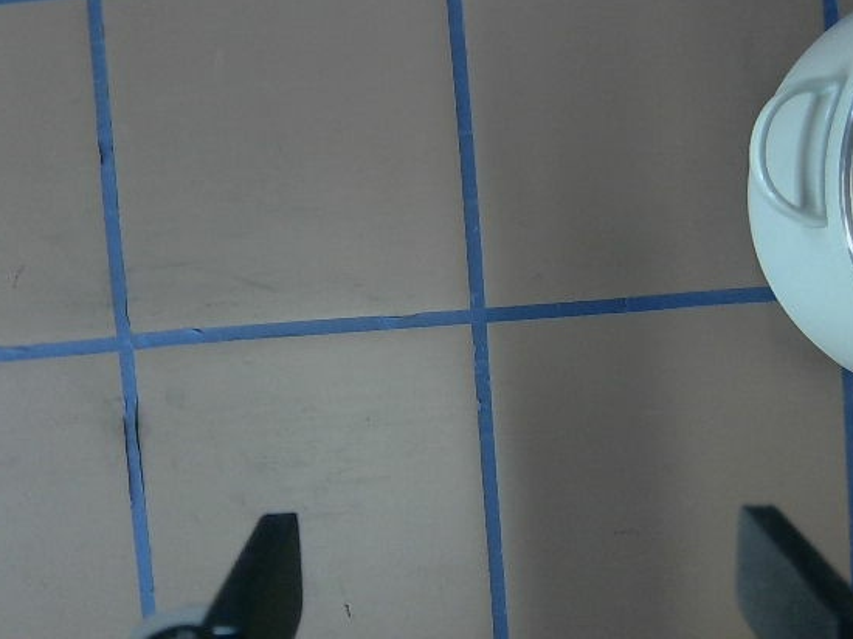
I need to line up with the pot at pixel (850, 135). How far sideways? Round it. Right by 17 cm.
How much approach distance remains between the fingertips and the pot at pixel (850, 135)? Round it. 18 cm.
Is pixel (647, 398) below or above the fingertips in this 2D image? Above.
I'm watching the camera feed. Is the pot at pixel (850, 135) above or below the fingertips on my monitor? Above.
